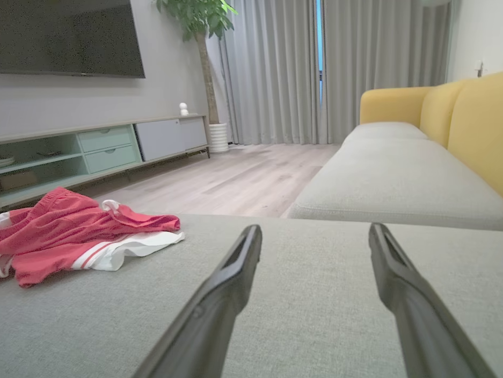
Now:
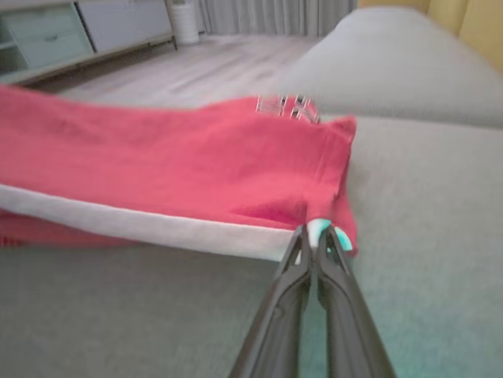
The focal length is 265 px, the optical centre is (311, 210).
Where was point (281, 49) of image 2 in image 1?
[297, 155]
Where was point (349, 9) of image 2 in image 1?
[353, 124]
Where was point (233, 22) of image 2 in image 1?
[256, 135]
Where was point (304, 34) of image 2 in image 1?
[316, 143]
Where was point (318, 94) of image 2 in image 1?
[337, 203]
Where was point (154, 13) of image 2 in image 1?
[194, 130]
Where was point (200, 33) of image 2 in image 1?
[229, 144]
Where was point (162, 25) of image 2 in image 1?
[199, 140]
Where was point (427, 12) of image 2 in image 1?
[419, 126]
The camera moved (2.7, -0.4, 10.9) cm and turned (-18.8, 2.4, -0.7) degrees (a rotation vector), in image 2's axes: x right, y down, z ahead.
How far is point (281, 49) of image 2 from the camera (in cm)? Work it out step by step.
In image 1: (297, 155)
Lens distortion: small
With the camera's turn undone = (297, 155) rotated by (18.8, -2.4, 0.7) degrees = (284, 53)
Shift in y = 53 - 49 = 4 px, too small to triangulate
Depth by eye ≈ 255.6 cm
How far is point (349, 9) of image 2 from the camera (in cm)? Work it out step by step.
In image 1: (353, 124)
Lens distortion: small
With the camera's turn undone = (353, 124) rotated by (18.8, -2.4, 0.7) degrees = (350, 14)
Shift in y = 14 - 9 = 5 px, too small to triangulate
Depth by eye ≈ 295.9 cm
